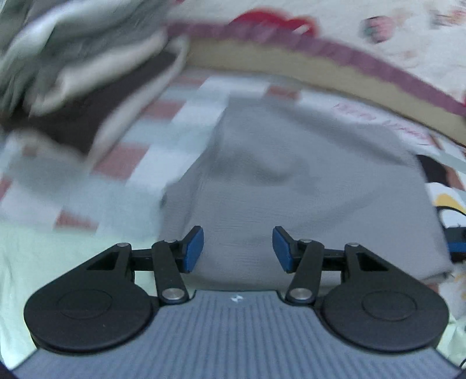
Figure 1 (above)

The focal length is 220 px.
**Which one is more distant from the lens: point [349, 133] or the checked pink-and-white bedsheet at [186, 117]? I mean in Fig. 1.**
The checked pink-and-white bedsheet at [186, 117]

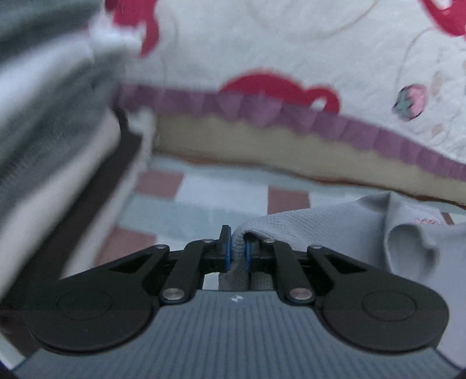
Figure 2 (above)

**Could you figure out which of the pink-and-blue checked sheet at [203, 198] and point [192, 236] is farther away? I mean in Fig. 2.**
The pink-and-blue checked sheet at [203, 198]

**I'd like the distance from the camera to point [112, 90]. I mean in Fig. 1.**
25.3 centimeters

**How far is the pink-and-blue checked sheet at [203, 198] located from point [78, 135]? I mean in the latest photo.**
19.8 centimeters

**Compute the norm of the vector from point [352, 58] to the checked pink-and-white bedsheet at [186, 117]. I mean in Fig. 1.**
37.9 centimeters

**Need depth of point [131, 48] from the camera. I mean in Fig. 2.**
18.8 centimeters

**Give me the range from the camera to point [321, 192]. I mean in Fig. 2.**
35.3 centimeters

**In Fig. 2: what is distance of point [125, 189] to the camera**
27.8 centimeters

